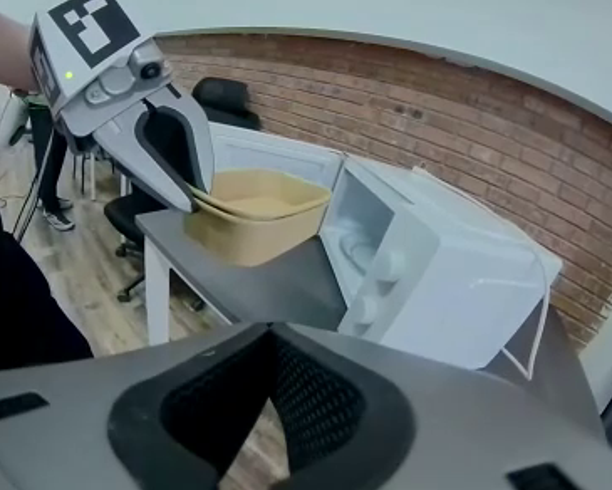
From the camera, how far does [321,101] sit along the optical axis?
1.03m

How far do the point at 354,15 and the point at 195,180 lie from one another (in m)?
0.99

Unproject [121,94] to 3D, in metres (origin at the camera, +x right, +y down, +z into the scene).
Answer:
(-0.140, -0.110, 0.141)

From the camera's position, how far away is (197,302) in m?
1.31

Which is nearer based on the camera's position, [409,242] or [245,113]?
[409,242]

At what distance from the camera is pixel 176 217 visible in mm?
600

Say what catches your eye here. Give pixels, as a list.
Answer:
- container (260,210)

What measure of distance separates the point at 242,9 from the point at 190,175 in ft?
4.37

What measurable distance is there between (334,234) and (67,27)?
65.8cm

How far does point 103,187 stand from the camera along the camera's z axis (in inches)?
73.88

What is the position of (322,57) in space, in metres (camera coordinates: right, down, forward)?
(0.094, -0.829, 0.949)

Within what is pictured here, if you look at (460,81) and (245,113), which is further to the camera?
(245,113)

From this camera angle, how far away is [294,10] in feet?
2.65

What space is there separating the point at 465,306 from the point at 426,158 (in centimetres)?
76.0

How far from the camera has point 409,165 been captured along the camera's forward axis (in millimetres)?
938

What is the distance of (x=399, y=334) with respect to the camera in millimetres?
318

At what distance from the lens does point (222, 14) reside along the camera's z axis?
97.3 centimetres

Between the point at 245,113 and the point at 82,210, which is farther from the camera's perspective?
the point at 82,210
